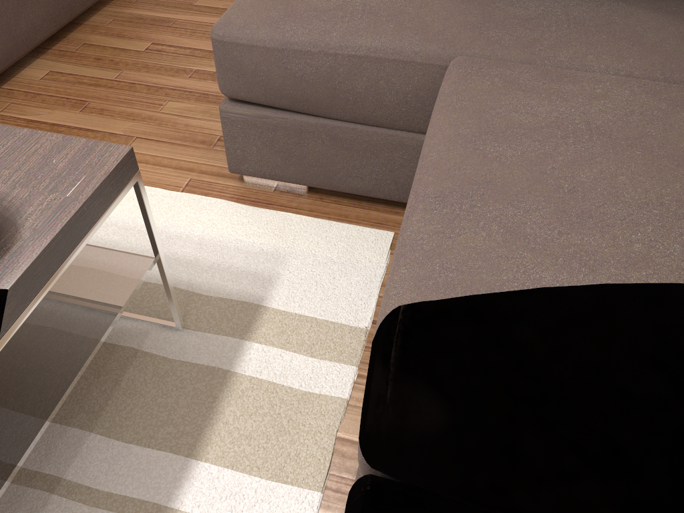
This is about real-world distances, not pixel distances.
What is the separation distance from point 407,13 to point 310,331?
86cm

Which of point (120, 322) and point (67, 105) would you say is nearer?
point (120, 322)

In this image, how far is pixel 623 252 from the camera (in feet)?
2.98

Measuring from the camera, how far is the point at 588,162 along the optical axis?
3.49ft

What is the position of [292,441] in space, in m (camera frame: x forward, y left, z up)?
(1.30, 0.11, -0.41)

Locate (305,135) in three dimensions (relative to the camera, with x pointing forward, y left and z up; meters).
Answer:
(1.71, 0.11, 0.35)

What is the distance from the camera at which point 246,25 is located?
1552 mm

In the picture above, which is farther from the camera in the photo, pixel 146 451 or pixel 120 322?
pixel 120 322

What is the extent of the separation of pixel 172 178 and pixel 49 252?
1051mm

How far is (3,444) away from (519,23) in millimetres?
1456

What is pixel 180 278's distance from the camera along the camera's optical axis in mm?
1629

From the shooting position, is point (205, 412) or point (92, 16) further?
point (92, 16)

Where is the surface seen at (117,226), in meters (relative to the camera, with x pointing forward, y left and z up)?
(1.77, 0.67, 0.09)

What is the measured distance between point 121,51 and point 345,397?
196 cm

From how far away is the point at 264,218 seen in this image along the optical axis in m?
1.81

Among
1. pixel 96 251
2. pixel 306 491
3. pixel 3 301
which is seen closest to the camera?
pixel 3 301

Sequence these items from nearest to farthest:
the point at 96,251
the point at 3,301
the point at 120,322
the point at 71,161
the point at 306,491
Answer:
the point at 3,301, the point at 71,161, the point at 306,491, the point at 96,251, the point at 120,322

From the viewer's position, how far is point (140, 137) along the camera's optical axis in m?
2.12

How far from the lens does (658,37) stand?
4.75 ft

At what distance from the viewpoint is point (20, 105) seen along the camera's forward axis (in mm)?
2258

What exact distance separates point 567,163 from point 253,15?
956mm

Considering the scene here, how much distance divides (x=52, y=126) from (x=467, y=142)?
167cm

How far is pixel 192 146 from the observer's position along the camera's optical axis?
2.08 meters
